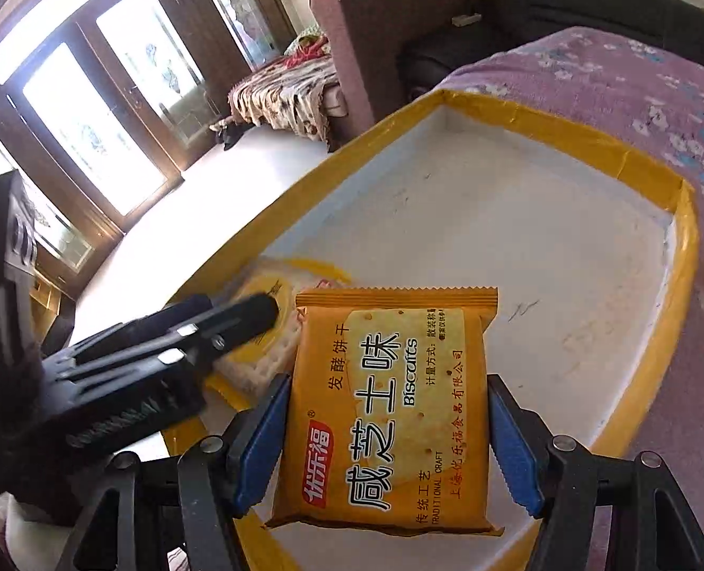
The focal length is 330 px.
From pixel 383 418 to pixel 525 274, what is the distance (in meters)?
0.12

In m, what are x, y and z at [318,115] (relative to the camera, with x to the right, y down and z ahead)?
(-0.184, -0.851, 1.479)

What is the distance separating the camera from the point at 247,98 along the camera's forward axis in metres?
1.94

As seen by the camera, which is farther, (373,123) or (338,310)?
(373,123)

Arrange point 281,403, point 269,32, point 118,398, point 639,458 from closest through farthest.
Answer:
point 639,458, point 118,398, point 281,403, point 269,32

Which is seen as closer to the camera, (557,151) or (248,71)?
(557,151)

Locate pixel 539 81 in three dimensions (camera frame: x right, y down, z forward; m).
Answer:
(0.198, -0.228, 0.262)

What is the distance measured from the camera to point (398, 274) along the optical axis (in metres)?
0.19

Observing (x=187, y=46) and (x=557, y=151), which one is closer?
(x=557, y=151)

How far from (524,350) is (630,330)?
0.211 ft

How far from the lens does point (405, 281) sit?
0.623ft

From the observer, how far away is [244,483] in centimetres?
6.6

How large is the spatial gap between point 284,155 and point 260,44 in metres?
1.57

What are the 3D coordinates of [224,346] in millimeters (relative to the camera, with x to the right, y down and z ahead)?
(-53, 25, 125)

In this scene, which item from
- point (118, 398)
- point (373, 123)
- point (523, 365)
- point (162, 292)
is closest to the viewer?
point (118, 398)

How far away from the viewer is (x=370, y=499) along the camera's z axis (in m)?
0.08

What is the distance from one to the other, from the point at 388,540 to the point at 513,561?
0.06 metres

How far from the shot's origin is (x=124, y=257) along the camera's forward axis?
2.10 m

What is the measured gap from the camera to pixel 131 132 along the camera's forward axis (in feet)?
6.48

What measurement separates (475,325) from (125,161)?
2980 millimetres

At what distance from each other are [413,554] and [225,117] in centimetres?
310.7

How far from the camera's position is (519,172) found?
8.19 inches

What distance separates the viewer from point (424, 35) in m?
1.07
